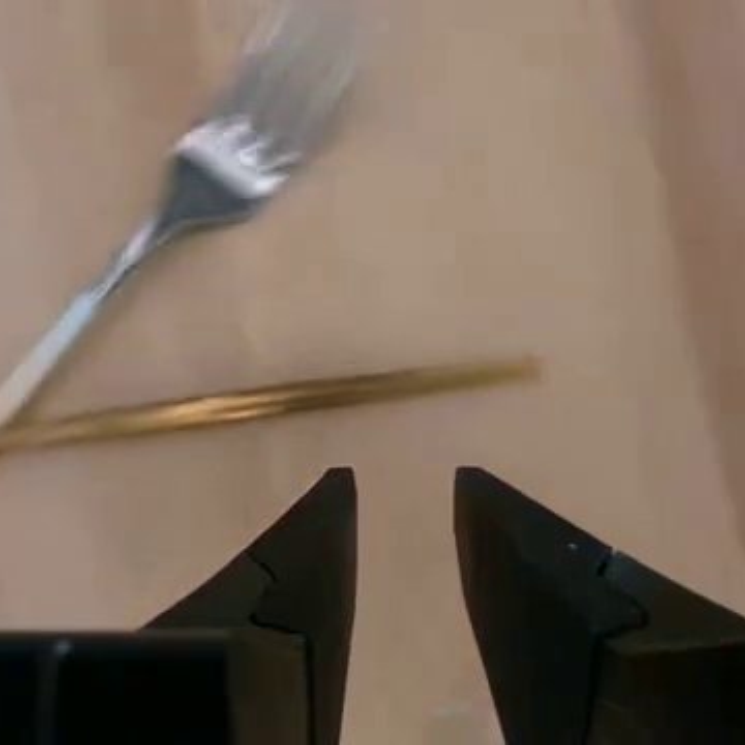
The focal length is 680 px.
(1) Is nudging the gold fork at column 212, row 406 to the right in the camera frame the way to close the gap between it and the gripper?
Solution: yes
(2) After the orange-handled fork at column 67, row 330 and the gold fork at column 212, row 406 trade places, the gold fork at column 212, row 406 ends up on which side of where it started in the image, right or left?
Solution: left
